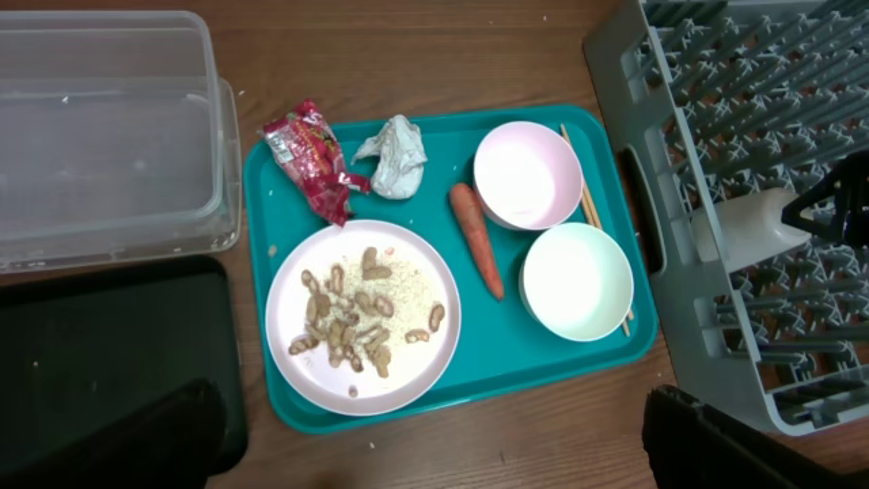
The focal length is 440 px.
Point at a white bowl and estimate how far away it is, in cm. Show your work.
Location: (575, 276)
Edges: (527, 256), (629, 307)
Size in the image = sqrt((629 - 527)^2 + (307 - 256)^2) = 114 px
Real size ≈ 11.8 cm
Distance = focal length * real size / size in the image = 440 * 11.8 / 114 = 45.5 cm
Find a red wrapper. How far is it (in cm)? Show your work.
Location: (296, 135)
Edges: (284, 117), (348, 206)
Size in the image = sqrt((348 - 284)^2 + (206 - 117)^2) = 110 px
Real size ≈ 11.1 cm
Distance = focal length * real size / size in the image = 440 * 11.1 / 110 = 44.4 cm
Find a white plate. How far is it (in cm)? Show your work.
Location: (321, 382)
Edges: (363, 220), (363, 414)
Size in the image = 414 - 220 = 194 px
Real size ≈ 18.7 cm
Distance = focal length * real size / size in the image = 440 * 18.7 / 194 = 42.4 cm
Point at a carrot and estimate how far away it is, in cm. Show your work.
Location: (463, 197)
Edges: (458, 183), (497, 299)
Size in the image = sqrt((497 - 458)^2 + (299 - 183)^2) = 122 px
Real size ≈ 12.8 cm
Distance = focal length * real size / size in the image = 440 * 12.8 / 122 = 46.2 cm
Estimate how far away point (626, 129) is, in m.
0.516
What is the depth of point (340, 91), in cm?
49.6
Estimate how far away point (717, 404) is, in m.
0.445
